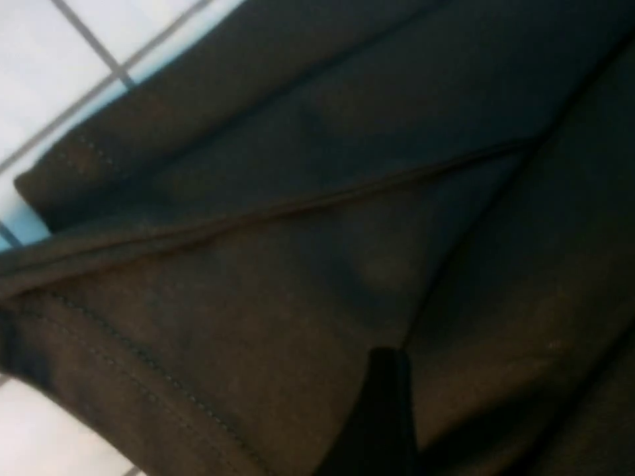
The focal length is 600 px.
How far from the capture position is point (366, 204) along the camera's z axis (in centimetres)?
15.2

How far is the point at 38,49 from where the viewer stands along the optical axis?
0.14 meters

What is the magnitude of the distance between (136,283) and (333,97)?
67mm

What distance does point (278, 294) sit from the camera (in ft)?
0.50

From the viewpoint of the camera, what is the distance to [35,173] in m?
0.14

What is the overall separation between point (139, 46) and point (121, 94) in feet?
0.04

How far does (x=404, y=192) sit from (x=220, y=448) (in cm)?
8.0

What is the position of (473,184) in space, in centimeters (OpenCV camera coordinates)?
(4.1, -1.4, 15.5)

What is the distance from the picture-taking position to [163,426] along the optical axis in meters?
0.15

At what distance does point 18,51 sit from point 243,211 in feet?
0.21

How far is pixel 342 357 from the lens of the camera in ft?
0.51

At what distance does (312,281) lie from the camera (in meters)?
0.15

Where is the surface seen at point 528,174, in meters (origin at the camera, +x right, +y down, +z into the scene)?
(0.055, -0.017, 0.154)

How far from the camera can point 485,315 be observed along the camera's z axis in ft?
0.49

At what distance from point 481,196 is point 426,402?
0.183 feet

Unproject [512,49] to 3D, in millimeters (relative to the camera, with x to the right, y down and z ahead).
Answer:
(50, -49, 153)

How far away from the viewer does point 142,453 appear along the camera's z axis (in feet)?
0.49

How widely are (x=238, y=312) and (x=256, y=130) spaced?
0.150 ft
